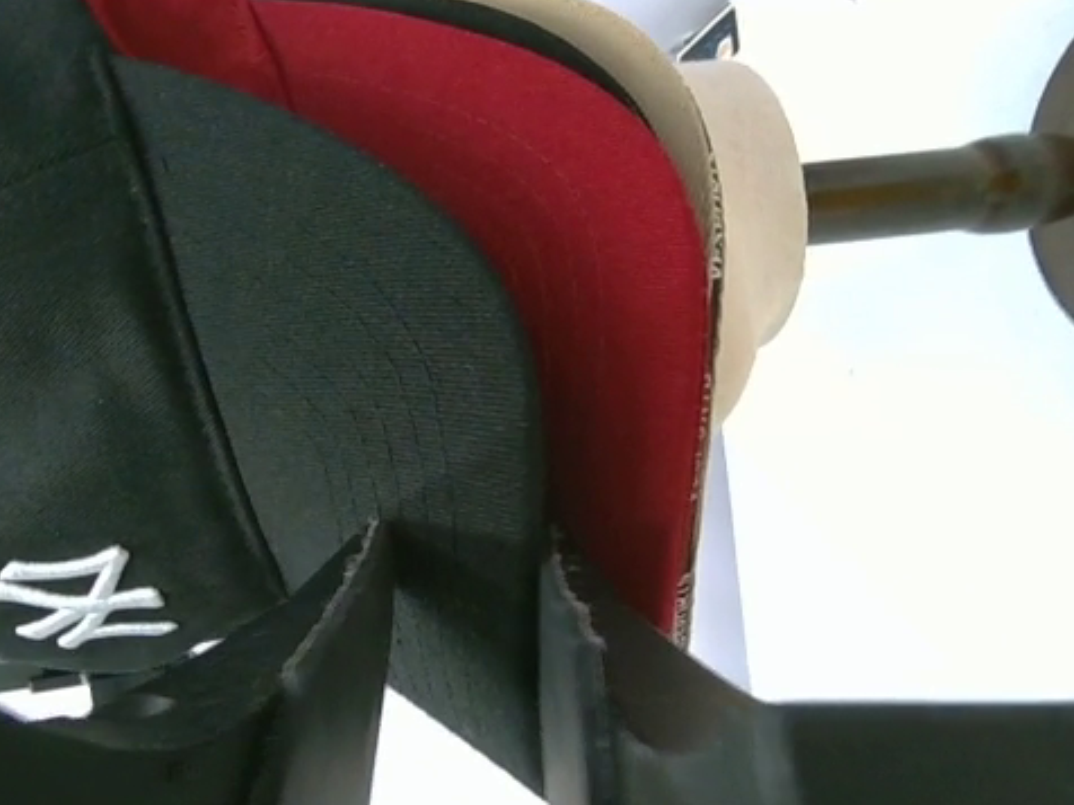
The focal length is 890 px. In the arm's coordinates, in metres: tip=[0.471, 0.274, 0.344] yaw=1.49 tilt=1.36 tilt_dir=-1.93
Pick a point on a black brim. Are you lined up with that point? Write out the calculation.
Black brim: at (438, 436)
Where the gripper would land if lowered straight down: (468, 546)
Offset right in the image ≈ -0.003 m
Offset up in the image ≈ 0.022 m
Image right, in the arm's axes = (cos(yaw), sin(yaw)) = (cos(1.49), sin(1.49)) = (0.081, 0.997)
Image up, in the arm's axes = (-sin(yaw), cos(yaw)) = (-0.997, 0.081)
Move = offset right × image right + offset up × image up = -0.003 × (0.081, 0.997) + 0.022 × (-0.997, 0.081) = (-0.022, -0.001) m
Target = tip + move = (0.471, 0.274) + (-0.022, -0.001) = (0.449, 0.273) m
Length of the move = √((-0.022)² + (-0.001)²) = 0.022 m
Lined up (within 0.02 m)? 0.022 ≥ 0.02, so no
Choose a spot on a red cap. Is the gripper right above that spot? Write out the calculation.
Red cap: at (529, 188)
Where the gripper would land if lowered straight down: (468, 546)
Offset right in the image ≈ -0.027 m (as if seen from straight overhead; perspective puts the point's pixel right of the landing spot)
Offset up in the image ≈ 0.052 m
Image right, in the arm's axes = (cos(yaw), sin(yaw)) = (cos(1.49), sin(1.49)) = (0.081, 0.997)
Image up, in the arm's axes = (-sin(yaw), cos(yaw)) = (-0.997, 0.081)
Move = offset right × image right + offset up × image up = -0.027 × (0.081, 0.997) + 0.052 × (-0.997, 0.081) = (-0.054, -0.023) m
Target = tip + move = (0.471, 0.274) + (-0.054, -0.023) = (0.417, 0.251) m
Length of the move = √((-0.054)² + (-0.023)²) = 0.059 m
Lined up (within 0.02 m)? 0.059 ≥ 0.02, so no
